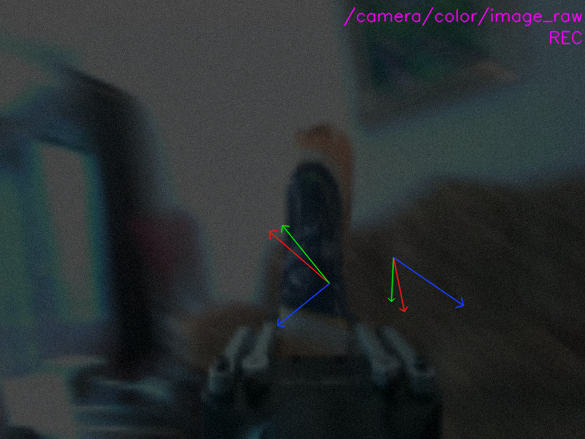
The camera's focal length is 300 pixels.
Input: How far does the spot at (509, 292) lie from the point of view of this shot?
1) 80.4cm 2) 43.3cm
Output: 1)
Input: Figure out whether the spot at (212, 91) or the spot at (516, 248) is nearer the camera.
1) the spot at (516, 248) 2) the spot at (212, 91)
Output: 1)
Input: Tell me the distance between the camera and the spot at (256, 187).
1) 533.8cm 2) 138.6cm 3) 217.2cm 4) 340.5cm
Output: 2)
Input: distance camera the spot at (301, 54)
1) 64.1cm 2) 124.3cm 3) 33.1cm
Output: 2)
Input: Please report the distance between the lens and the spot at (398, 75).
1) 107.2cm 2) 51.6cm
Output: 1)
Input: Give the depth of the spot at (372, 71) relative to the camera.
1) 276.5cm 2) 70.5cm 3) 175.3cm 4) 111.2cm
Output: 4)
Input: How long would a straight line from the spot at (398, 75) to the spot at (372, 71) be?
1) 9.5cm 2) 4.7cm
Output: 1)
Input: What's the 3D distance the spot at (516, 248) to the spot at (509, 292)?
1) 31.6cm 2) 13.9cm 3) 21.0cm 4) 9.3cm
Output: 4)
